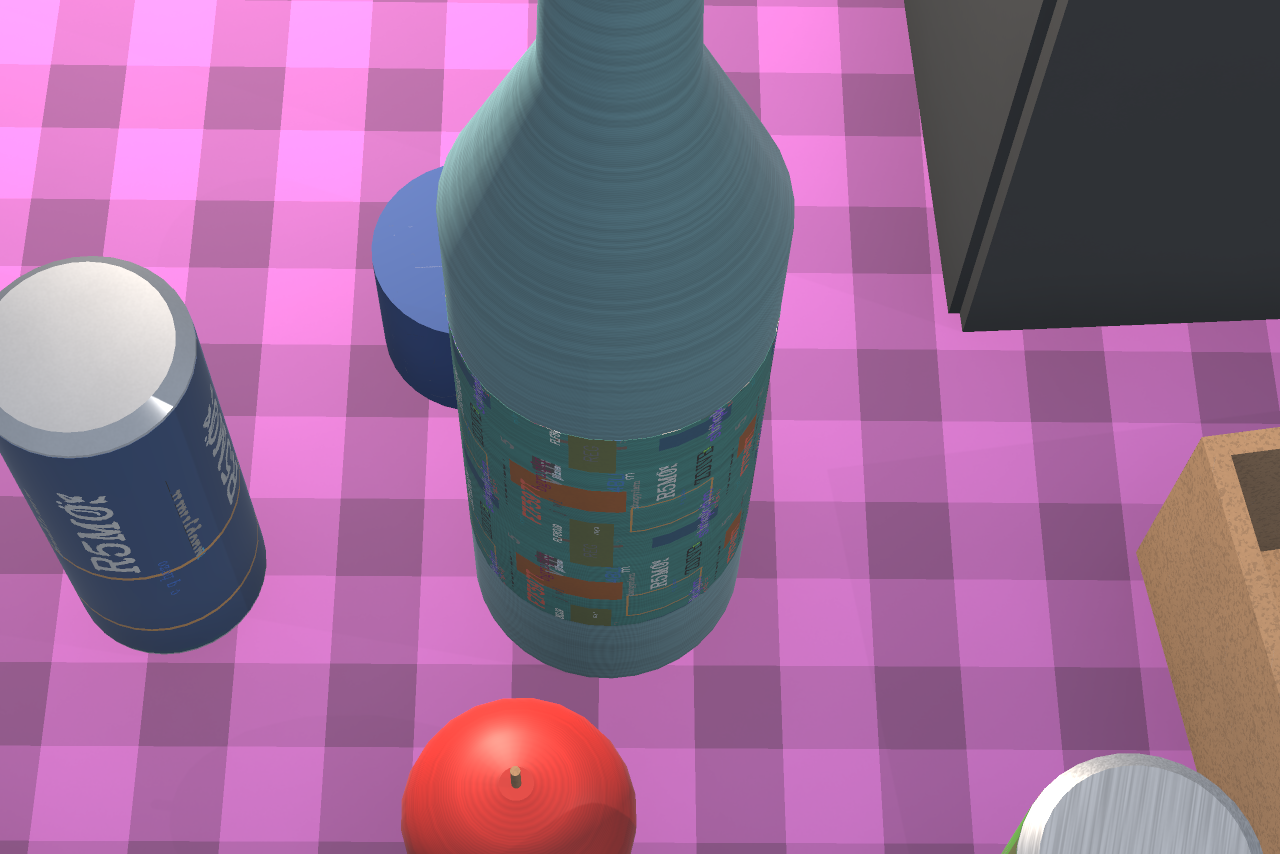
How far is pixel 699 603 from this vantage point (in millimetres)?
582

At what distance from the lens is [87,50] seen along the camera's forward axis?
0.700m

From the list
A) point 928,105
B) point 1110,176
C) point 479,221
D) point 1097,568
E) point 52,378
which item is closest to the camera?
point 479,221

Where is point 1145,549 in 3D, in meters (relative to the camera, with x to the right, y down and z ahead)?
(0.145, 0.035, 0.620)

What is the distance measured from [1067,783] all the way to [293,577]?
9.85 inches

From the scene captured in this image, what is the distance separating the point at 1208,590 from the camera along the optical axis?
0.572 meters

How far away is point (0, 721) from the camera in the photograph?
59.8cm

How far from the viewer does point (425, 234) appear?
618 mm

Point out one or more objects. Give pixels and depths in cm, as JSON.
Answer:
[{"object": "can", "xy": [127, 453], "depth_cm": 49.7}]

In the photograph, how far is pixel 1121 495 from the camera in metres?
0.637

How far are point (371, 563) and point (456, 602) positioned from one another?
1.08 inches

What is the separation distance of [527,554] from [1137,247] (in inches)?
8.08

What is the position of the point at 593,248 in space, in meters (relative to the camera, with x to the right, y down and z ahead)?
(-0.009, -0.035, 0.424)

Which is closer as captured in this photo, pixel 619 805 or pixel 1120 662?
pixel 619 805

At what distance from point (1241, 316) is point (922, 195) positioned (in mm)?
105

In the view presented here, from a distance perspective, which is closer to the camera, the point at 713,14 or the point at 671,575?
the point at 671,575

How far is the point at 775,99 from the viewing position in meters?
0.698

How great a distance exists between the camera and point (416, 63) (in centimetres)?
70.1
